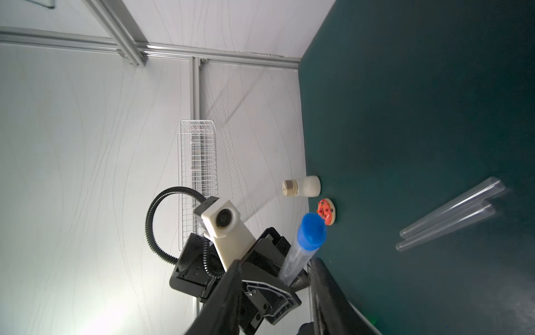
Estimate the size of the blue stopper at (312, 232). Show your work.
True span ≈ 1.8 cm
Endpoints: (306, 250), (319, 215)
Span in the image = √((319 - 306)² + (250 - 215)²) = 37 px
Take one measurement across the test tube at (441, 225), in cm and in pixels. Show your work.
True span ≈ 14.5 cm
Endpoints: (396, 244), (492, 205)
Span in the image = √((492 - 396)² + (244 - 205)²) = 104 px
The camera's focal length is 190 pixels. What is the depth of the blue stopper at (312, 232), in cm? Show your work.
Depth = focal length × true span / span in the image = 190 × 1.8 / 37 = 9.2 cm
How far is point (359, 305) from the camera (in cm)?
42.5
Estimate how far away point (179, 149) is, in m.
0.627
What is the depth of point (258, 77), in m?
0.713
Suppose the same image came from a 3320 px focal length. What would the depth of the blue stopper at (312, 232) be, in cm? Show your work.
Depth = focal length × true span / span in the image = 3320 × 1.8 / 37 = 161.5 cm
